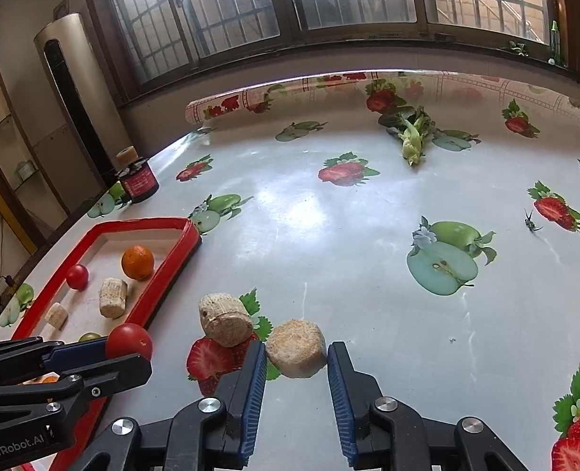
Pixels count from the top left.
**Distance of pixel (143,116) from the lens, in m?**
1.798 meters.

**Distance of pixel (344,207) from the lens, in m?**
0.297 meters.

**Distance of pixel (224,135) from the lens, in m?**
0.596 meters.

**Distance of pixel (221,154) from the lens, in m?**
0.504 meters.

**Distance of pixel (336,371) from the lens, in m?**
0.093 meters.

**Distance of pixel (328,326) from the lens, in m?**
0.196 meters.

